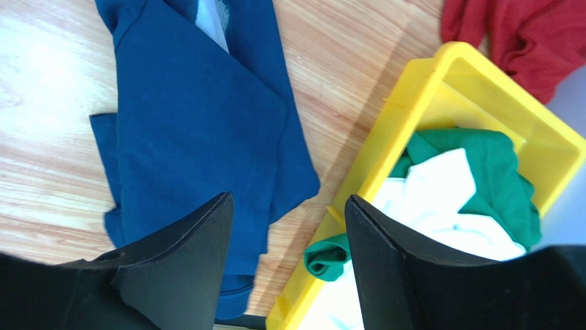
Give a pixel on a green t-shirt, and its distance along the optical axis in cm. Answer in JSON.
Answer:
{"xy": [495, 165], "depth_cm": 30.7}

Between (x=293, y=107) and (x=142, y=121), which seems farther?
(x=293, y=107)

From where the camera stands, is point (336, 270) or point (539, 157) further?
point (539, 157)

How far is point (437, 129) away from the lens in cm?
31.7

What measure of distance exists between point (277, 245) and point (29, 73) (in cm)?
26.2

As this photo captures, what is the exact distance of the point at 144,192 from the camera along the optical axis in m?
0.244

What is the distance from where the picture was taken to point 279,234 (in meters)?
0.325

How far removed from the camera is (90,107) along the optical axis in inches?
9.07

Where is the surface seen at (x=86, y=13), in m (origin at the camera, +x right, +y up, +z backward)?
(-0.145, 0.107, -0.209)

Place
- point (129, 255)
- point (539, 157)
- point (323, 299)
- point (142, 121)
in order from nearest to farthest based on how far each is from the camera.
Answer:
point (129, 255)
point (142, 121)
point (323, 299)
point (539, 157)

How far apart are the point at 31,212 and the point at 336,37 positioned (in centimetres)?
30.2

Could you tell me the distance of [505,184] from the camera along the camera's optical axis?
1.016ft

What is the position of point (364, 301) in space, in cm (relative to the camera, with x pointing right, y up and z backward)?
(2.8, -5.1, -10.8)

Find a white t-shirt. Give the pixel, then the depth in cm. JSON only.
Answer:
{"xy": [441, 178], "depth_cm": 29.5}

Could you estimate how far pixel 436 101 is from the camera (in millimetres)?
319

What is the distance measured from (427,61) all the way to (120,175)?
0.933ft

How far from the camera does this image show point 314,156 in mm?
304

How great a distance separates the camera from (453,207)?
296 millimetres

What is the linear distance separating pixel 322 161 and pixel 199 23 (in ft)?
0.556
